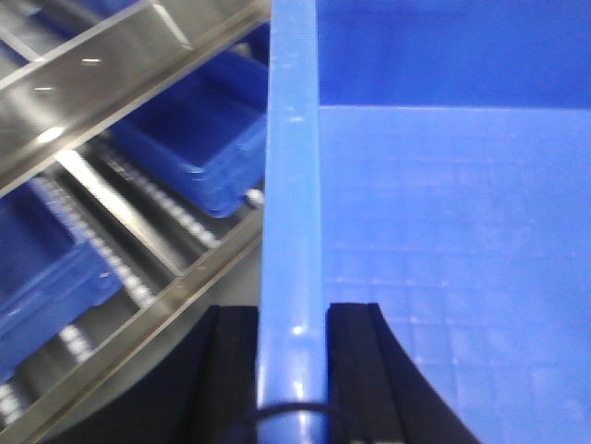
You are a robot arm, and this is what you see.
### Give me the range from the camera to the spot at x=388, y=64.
Approximately 31.5 centimeters.

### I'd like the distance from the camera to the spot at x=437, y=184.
Looks like 30.1 centimeters.

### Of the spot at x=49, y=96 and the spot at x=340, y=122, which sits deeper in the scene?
The spot at x=49, y=96, it's more distant.

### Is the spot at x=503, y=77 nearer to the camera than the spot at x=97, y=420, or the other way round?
Looks like the spot at x=97, y=420.

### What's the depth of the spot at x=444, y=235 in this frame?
The depth is 28.2 centimeters.

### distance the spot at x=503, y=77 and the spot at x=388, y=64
Just about 7.9 centimeters.

